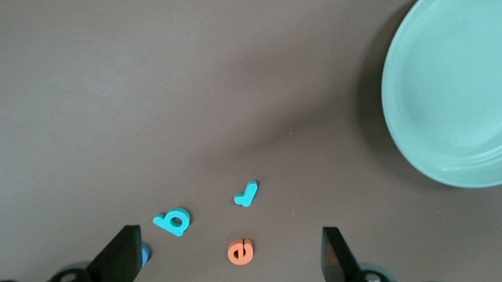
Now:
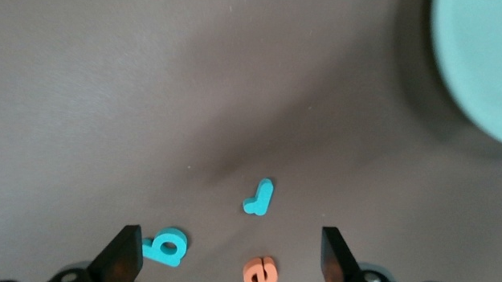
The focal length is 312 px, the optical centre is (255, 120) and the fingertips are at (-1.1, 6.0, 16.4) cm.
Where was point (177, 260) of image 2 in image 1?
[181, 232]
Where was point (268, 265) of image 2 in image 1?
[247, 245]
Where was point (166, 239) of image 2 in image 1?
[175, 215]
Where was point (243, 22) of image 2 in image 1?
[250, 67]
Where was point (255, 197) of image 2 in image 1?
[243, 193]
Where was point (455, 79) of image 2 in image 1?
[393, 128]
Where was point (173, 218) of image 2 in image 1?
[181, 201]
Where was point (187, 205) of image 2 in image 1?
[193, 192]
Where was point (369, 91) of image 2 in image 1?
[336, 127]
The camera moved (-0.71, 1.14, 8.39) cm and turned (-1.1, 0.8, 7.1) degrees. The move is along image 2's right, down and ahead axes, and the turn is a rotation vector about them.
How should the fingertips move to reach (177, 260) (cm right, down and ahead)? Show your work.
Same point in image 1: (181, 232)
Lens distortion: small
With the camera's turn undone = (181, 232) rotated by (1.1, -0.8, -7.1) degrees = (191, 234)
Disparity in y = 234 - 260 = -26 px
Pixels from centre = 234 - 120 = 114 px
Depth = (focal length * move down - pixels from centre * move ahead) / disparity = (312 * 1.14 - 114 * 8.39) / (-26) = (355.68 - 956.46) / (-26) = -600.78 / (-26) = 23.1 cm
Right of the camera = (x - centre x) * depth / focal length = (177 - 255) * 23.1 / 312 = -5.8 cm
Down from the camera = (y - centre y) * depth / focal length = (260 - 120) * 23.1 / 312 = 10.4 cm
Offset = (right, down, depth) - fingertips = (-5.8, 10.4, 23.1) - (-1.1, 6.0, 16.4) = (-4.7, 4.4, 6.7) cm
Between the fingers? no
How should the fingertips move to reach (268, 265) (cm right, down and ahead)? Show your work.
Same point in image 1: (247, 245)
Lens distortion: small
With the camera's turn undone = (247, 245) rotated by (1.1, -0.8, -7.1) degrees = (258, 238)
Disparity in y = 238 - 265 = -27 px
Pixels from centre = 238 - 120 = 118 px
Depth = (focal length * move down - pixels from centre * move ahead) / disparity = (312 * 1.14 - 118 * 8.39) / (-27) = (355.68 - 990.02) / (-27) = -634.34 / (-27) = 23.5 cm
Right of the camera = (x - centre x) * depth / focal length = (268 - 255) * 23.5 / 312 = 1.0 cm
Down from the camera = (y - centre y) * depth / focal length = (265 - 120) * 23.5 / 312 = 10.9 cm
Offset = (right, down, depth) - fingertips = (1.0, 10.9, 23.5) - (-1.1, 6.0, 16.4) = (2.1, 4.9, 7.1) cm
Between the fingers? no
